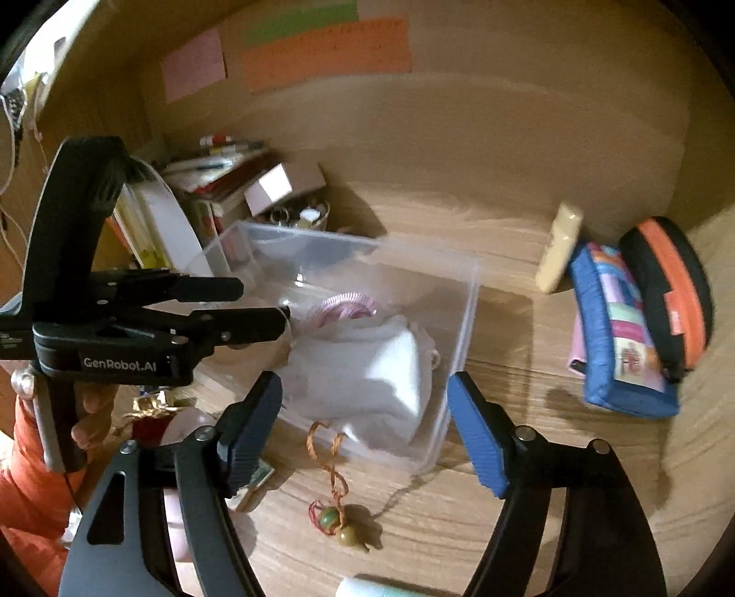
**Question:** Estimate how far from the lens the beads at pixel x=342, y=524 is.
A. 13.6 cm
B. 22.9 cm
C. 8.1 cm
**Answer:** A. 13.6 cm

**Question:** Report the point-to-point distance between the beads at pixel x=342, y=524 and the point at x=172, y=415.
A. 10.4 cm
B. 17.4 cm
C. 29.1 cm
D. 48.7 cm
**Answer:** B. 17.4 cm

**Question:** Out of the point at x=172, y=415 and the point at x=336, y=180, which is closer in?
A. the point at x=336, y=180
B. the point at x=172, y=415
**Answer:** B. the point at x=172, y=415

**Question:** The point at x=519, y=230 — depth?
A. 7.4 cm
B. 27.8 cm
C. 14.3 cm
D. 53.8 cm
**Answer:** B. 27.8 cm

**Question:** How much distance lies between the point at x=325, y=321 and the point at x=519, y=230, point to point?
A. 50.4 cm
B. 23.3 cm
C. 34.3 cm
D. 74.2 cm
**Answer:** B. 23.3 cm

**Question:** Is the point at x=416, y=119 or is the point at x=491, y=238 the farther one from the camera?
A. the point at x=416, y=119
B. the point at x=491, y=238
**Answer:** B. the point at x=491, y=238

